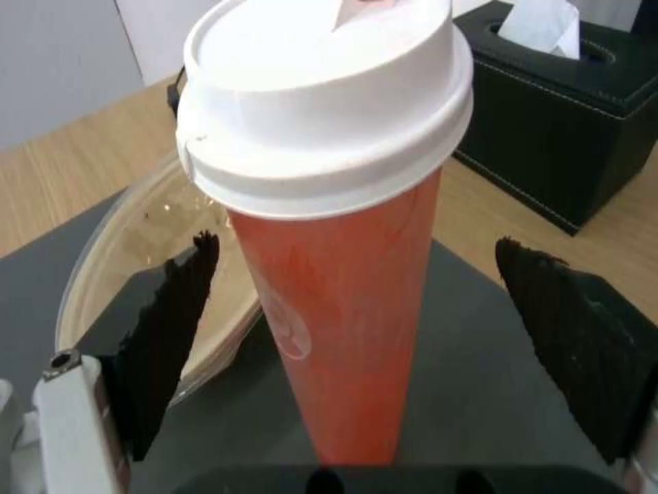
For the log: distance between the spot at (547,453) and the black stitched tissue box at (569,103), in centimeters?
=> 20.5 cm.
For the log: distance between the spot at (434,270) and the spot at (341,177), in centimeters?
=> 24.0 cm.
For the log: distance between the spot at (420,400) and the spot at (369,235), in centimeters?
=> 17.1 cm.
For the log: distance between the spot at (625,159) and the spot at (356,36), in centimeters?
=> 32.9 cm.
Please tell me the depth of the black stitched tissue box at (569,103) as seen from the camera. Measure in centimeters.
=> 26.9 cm.
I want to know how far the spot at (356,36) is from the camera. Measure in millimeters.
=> 78 mm.
